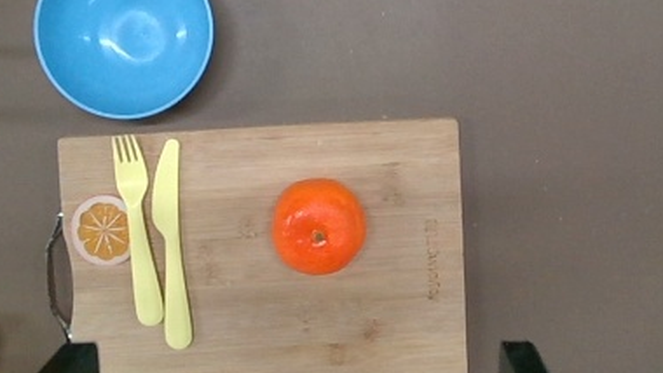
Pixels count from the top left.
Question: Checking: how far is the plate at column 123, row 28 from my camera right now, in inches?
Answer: 21.8 in.

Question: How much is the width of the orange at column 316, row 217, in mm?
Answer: 71 mm.

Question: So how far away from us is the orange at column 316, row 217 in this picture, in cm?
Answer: 51.1 cm.

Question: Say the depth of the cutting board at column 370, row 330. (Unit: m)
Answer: 0.564 m.

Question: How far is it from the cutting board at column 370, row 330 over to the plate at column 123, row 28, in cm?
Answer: 32.3 cm.

